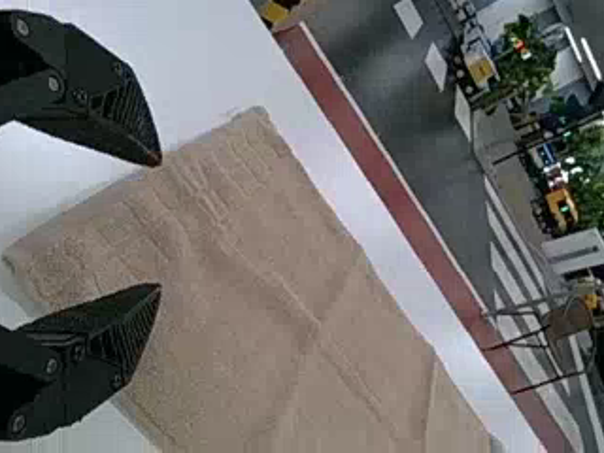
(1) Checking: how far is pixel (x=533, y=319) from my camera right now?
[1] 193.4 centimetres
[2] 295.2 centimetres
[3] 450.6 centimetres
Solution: [3] 450.6 centimetres
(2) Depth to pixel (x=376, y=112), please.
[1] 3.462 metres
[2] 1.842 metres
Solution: [1] 3.462 metres
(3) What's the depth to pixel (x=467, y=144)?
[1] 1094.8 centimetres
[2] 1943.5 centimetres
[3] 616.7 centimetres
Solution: [3] 616.7 centimetres
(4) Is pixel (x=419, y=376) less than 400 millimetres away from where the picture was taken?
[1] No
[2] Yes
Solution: [1] No
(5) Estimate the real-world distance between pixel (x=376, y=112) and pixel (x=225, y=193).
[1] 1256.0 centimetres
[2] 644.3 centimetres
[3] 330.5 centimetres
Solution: [3] 330.5 centimetres
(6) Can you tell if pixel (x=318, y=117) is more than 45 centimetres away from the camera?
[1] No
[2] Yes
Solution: [2] Yes
